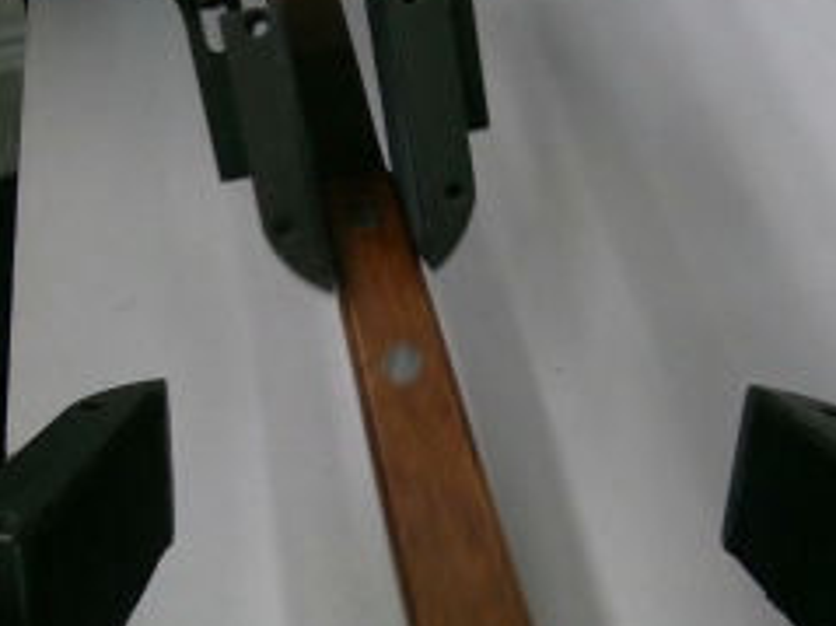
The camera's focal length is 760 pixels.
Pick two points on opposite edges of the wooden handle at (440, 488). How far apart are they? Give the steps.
Physical span ≈ 1.3 cm
Endpoints: (385, 506), (482, 476)
Span in the image = sqrt((482 - 385)^2 + (506 - 476)^2) = 102 px
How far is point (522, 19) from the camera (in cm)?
22.8
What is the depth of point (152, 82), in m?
0.23
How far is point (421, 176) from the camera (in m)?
0.11
